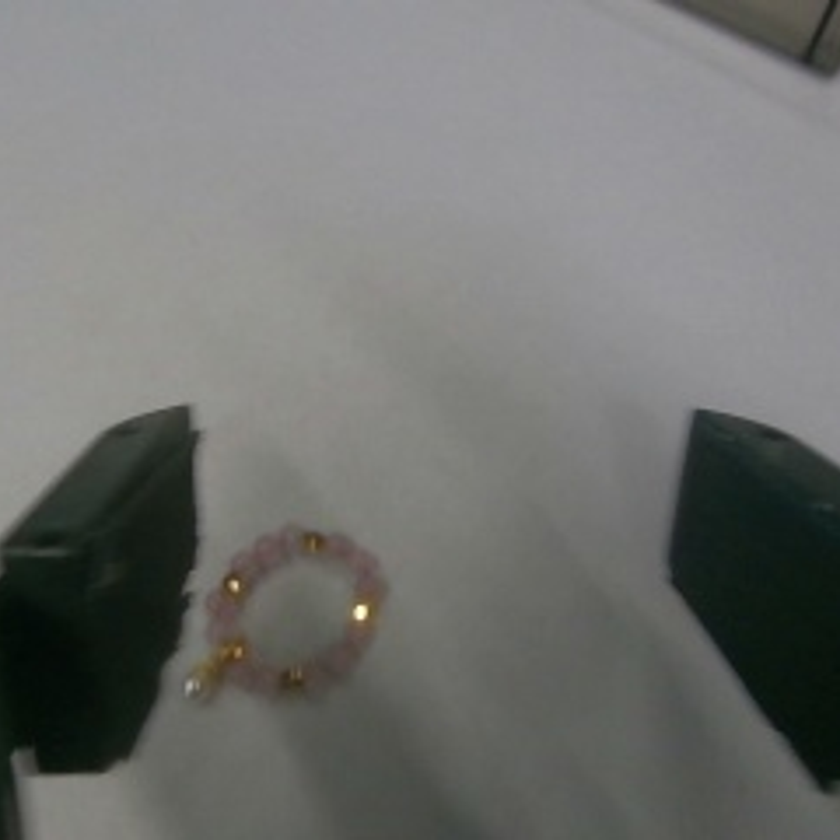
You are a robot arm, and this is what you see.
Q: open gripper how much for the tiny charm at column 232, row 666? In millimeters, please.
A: It measures about 27 millimeters.
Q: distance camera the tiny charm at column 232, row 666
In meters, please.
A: Close to 0.117 meters.
